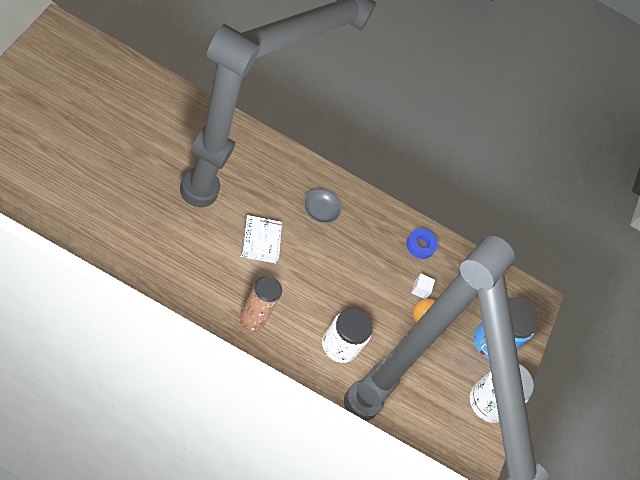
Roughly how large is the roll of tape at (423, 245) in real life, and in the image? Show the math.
True span ~ 6.6 cm
Edge pixels: (411, 233), (432, 254)
Span in the image = sqrt((432 - 411)**2 + (254 - 233)**2) = 30 px
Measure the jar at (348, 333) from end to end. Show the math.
True span ~ 11.3 cm
Edge pixels: (331, 358), (363, 312)
Span in the image = sqrt((363 - 331)**2 + (358 - 312)**2) = 56 px
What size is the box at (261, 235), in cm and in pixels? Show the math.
True span ~ 8.6 cm
Edge pixels: (258, 259), (264, 219)
Span in the image = sqrt((264 - 258)**2 + (259 - 219)**2) = 40 px
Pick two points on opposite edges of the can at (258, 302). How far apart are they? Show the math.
True span ~ 5.2 cm
Edge pixels: (248, 297), (273, 309)
Span in the image = sqrt((273 - 248)**2 + (309 - 297)**2) = 28 px
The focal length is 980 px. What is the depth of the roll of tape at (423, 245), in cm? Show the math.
Depth = focal length * true span / span in the image = 980 * 6.6 / 30 = 215.6 cm
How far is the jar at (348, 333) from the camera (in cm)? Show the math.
Depth = focal length * true span / span in the image = 980 * 11.3 / 56 = 197.8 cm
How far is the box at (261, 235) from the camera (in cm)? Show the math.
Depth = focal length * true span / span in the image = 980 * 8.6 / 40 = 210.7 cm
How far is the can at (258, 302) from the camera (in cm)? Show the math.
Depth = focal length * true span / span in the image = 980 * 5.2 / 28 = 182.0 cm
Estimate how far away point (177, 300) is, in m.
1.88
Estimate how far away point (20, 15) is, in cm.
257.1
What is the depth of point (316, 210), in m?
2.07
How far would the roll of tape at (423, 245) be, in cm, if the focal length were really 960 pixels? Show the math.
Depth = focal length * true span / span in the image = 960 * 6.6 / 30 = 211.2 cm
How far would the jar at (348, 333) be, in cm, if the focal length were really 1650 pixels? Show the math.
Depth = focal length * true span / span in the image = 1650 * 11.3 / 56 = 332.9 cm
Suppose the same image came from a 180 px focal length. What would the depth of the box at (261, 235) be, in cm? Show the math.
Depth = focal length * true span / span in the image = 180 * 8.6 / 40 = 38.7 cm
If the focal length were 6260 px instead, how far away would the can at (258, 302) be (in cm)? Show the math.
Depth = focal length * true span / span in the image = 6260 * 5.2 / 28 = 1162.6 cm
